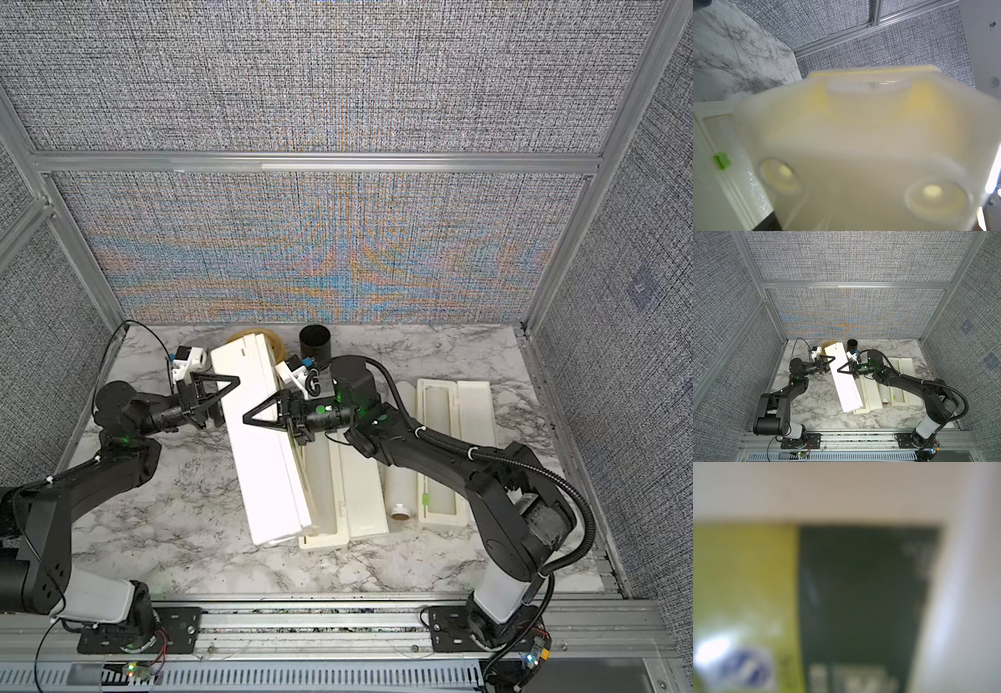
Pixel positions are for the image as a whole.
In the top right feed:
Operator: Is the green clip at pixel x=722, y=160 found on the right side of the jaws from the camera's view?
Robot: No.
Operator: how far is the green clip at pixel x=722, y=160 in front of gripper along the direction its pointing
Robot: 80 millimetres.
